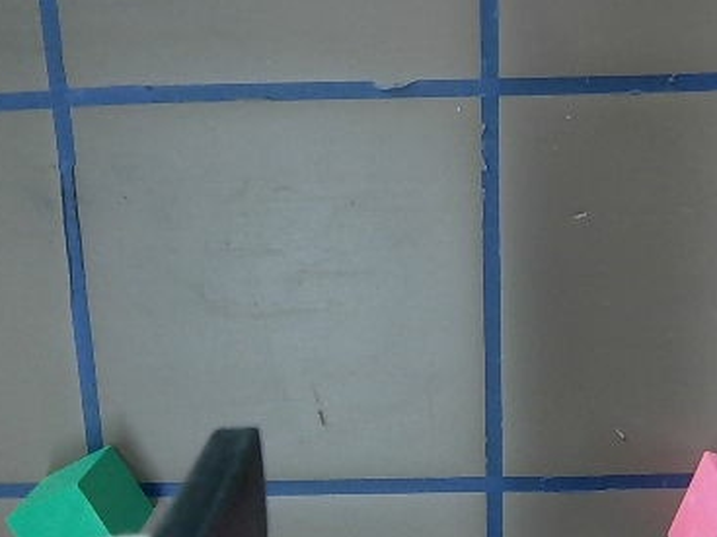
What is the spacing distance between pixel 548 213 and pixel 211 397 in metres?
0.23

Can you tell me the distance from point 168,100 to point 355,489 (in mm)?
252

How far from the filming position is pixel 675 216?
0.49 metres

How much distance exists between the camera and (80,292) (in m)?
0.55

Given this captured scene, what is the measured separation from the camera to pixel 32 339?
560 millimetres

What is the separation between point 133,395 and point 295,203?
15.3 cm

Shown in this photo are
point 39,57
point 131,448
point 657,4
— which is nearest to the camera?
point 657,4

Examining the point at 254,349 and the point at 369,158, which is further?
the point at 254,349

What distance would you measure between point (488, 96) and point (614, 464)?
0.756 ft

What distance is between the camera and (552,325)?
20.42 inches

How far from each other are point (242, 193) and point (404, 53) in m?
0.12

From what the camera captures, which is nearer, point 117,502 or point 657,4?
point 657,4

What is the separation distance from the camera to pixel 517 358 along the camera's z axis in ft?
1.73

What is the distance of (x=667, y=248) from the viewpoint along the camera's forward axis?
49.9cm

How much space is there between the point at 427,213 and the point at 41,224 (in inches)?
8.63

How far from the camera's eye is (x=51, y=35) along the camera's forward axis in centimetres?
51.4

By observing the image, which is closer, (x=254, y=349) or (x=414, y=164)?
(x=414, y=164)

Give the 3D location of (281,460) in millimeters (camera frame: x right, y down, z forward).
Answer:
(-45, 114, 560)

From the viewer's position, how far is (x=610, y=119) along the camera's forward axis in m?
0.49

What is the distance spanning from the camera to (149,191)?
52.9cm

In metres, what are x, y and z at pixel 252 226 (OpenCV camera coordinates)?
(-0.059, -0.024, 0.526)

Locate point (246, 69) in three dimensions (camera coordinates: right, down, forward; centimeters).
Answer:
(-6.1, -10.9, 50.5)

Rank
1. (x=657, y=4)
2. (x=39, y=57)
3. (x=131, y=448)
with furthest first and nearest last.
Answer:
(x=131, y=448), (x=39, y=57), (x=657, y=4)
